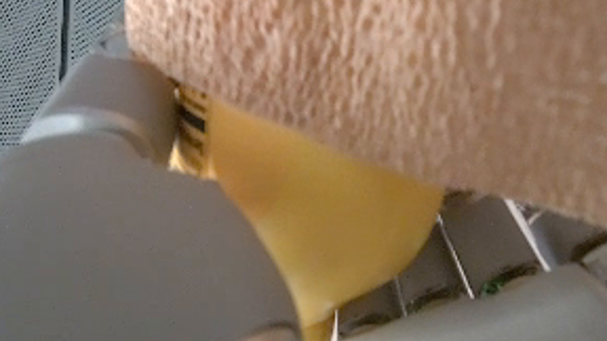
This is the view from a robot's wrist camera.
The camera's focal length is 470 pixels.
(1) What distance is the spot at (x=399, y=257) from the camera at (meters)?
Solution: About 0.095 m.
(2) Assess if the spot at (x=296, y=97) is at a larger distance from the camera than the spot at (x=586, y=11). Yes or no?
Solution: Yes.
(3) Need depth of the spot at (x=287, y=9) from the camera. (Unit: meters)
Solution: About 0.076 m.
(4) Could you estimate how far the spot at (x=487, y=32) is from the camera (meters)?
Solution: About 0.063 m.
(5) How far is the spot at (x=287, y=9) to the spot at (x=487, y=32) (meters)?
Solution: About 0.031 m.
